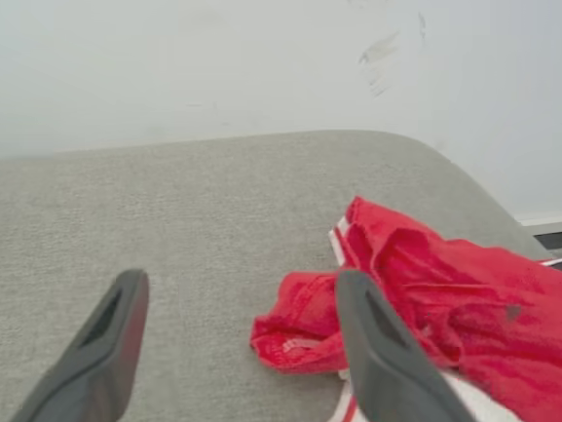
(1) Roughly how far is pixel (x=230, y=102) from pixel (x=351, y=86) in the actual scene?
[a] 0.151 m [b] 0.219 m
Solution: a
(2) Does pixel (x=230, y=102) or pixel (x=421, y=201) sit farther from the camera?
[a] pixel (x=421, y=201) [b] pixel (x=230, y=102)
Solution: b
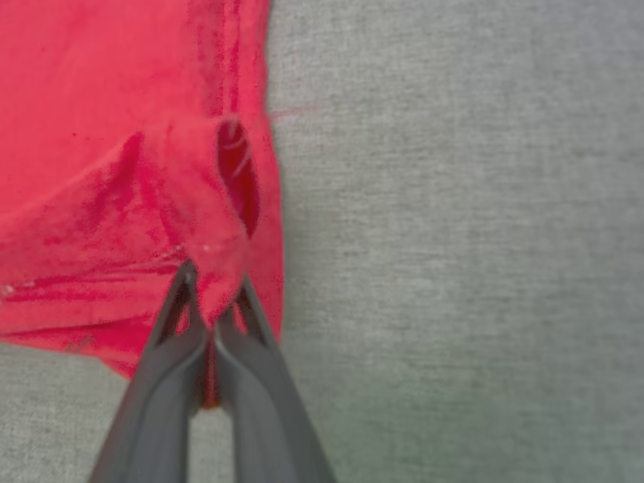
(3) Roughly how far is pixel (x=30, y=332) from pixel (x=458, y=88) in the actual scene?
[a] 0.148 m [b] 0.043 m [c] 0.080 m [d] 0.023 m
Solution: a
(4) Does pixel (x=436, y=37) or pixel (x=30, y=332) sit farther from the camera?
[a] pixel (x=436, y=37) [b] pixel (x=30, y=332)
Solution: a
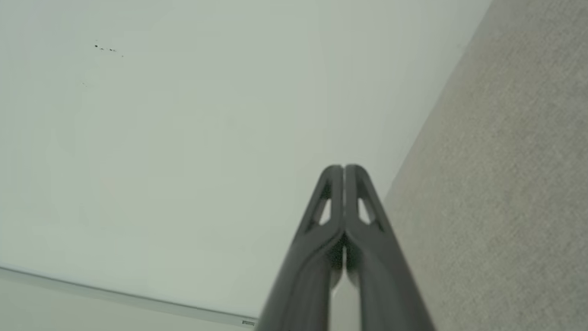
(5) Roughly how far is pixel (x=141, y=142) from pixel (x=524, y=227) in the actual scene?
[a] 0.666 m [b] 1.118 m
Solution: a
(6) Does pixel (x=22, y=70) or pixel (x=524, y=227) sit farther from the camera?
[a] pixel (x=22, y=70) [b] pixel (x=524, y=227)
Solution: a
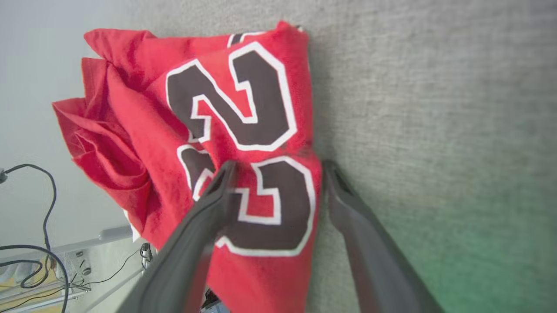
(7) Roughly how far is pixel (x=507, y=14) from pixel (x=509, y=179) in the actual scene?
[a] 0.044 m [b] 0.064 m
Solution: a
